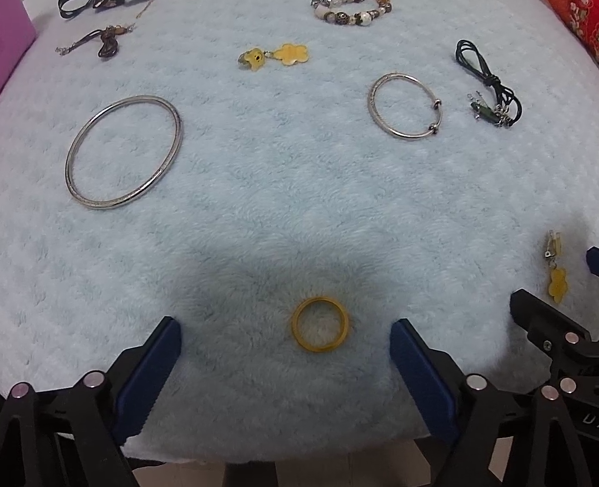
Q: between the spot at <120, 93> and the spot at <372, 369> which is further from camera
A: the spot at <120, 93>
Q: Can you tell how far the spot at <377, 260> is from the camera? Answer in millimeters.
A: about 116 mm
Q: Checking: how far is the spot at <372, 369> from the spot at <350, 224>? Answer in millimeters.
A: about 61 mm
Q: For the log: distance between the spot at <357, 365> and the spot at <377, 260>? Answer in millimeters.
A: about 43 mm
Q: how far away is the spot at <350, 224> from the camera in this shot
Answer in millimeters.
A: about 120 mm
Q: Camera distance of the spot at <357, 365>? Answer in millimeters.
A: about 106 mm
